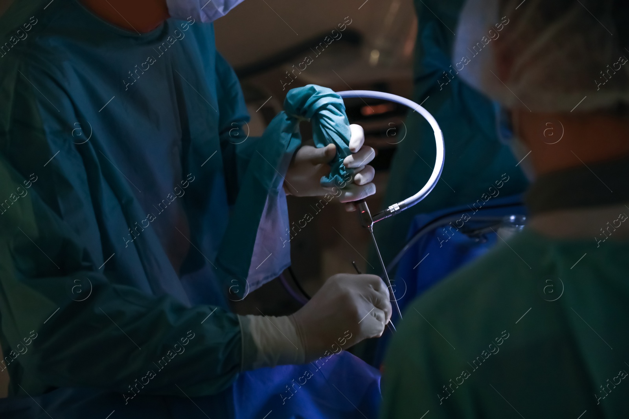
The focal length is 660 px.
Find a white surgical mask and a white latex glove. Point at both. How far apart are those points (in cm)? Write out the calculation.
White surgical mask: pixel (513, 141), depth ~ 70.2 cm
White latex glove: pixel (319, 323), depth ~ 74.6 cm
Gap in the image plane ~ 28.7 cm
Depth gap = 74.6 - 70.2 = 4.4 cm
Distance = sqrt(gap in the image plane**2 + depth gap**2) = sqrt(28.7**2 + 4.4**2) = 29.0 cm
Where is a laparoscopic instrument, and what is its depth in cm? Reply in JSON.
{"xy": [411, 200], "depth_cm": 80.9}
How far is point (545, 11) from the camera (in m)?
0.555
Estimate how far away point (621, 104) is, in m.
0.554
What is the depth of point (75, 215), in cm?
67.6
